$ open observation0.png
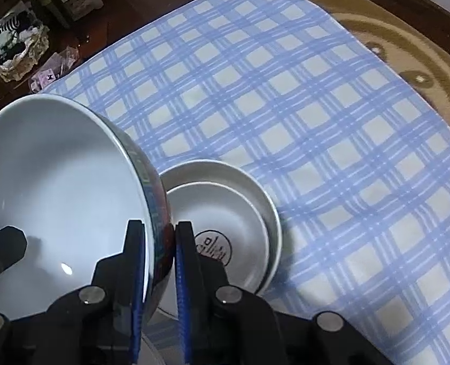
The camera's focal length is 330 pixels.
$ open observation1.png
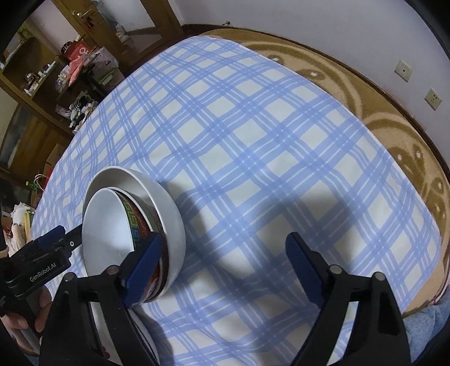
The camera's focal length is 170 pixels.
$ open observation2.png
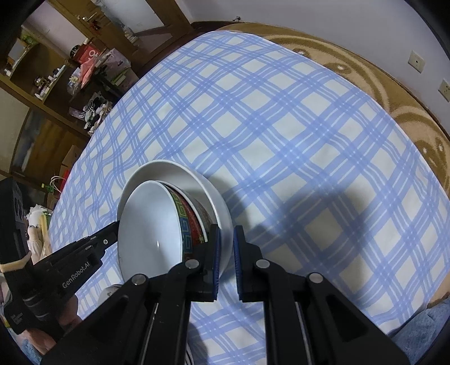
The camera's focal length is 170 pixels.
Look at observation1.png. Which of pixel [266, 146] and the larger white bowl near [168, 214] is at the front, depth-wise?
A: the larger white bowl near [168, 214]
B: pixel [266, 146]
A
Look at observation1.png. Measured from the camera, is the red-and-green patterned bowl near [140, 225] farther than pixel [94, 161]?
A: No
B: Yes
A
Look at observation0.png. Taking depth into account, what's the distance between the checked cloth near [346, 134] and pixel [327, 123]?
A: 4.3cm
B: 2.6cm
B
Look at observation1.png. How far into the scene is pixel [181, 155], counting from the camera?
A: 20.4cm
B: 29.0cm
A
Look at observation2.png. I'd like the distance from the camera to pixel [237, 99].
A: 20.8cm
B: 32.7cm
A
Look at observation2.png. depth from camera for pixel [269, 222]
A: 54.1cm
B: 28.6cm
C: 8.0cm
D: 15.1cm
D
